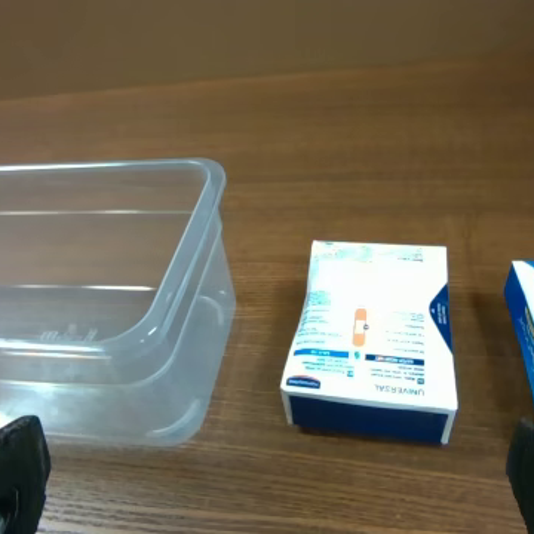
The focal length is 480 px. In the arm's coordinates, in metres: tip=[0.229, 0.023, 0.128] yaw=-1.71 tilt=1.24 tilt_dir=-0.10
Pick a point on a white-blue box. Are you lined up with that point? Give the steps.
White-blue box: pixel (373, 340)
Spot straight below the gripper: below the picture
Gap right in the picture ~ 0.028 m
Gap up in the picture ~ 0.101 m
Picture right, in the arm's axes = (cos(yaw), sin(yaw)) = (cos(-1.71), sin(-1.71)) = (-0.139, -0.990)
Picture up, in the arm's axes = (-sin(yaw), cos(yaw)) = (0.990, -0.139)
Move = gap right * picture right + gap up * picture up = 0.028 * (-0.139, -0.990) + 0.101 * (0.990, -0.139) = (0.096, -0.042) m
Goal = tip + move = (0.229, 0.023) + (0.096, -0.042) = (0.325, -0.019) m
Distance to move = sqrt(0.096**2 + (-0.042)**2) = 0.105 m
Lined up (within 0.02 m)? 0.105 >= 0.02, so no
